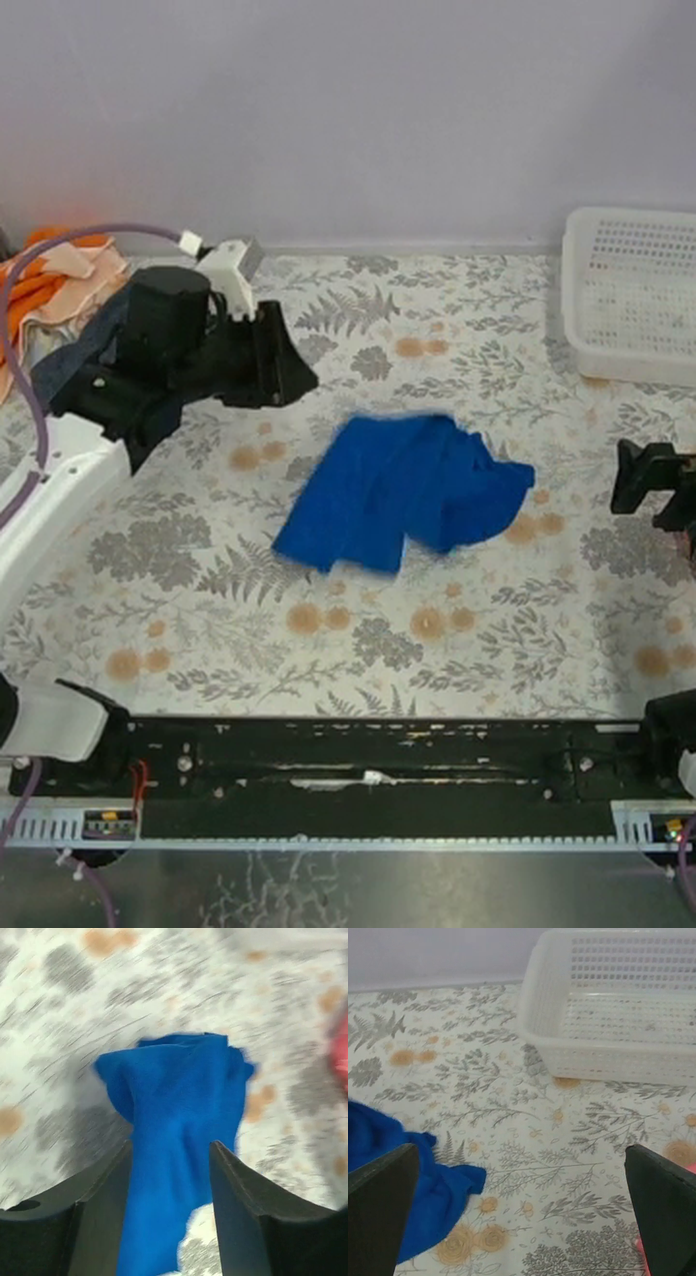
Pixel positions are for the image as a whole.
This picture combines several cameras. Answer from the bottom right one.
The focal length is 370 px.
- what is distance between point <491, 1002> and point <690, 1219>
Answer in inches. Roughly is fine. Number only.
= 23
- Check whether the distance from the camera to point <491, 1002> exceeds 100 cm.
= No.
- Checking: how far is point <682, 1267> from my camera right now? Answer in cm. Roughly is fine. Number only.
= 10
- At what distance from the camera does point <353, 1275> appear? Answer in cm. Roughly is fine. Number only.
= 9
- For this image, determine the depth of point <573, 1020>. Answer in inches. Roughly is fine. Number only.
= 23
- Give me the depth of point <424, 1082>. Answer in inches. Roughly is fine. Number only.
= 21
